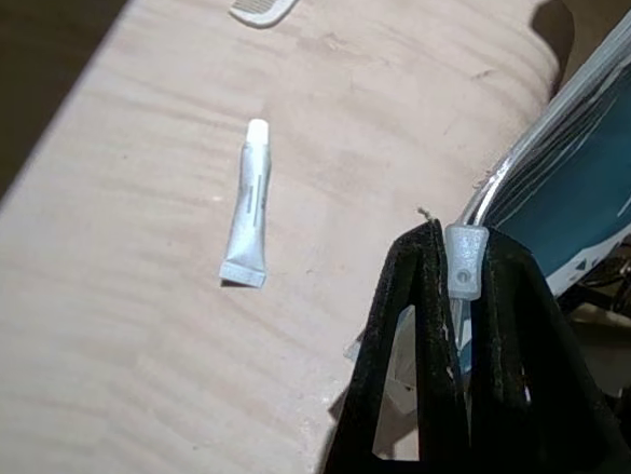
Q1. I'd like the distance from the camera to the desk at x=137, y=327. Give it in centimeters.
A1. 28.5cm.

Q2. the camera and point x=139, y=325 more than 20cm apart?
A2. Yes.

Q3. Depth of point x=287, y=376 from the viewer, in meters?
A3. 0.281m.

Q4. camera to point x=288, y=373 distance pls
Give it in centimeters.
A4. 28.1cm.

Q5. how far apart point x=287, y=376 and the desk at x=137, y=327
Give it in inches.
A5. 2.4in.

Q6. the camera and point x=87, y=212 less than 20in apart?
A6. Yes.

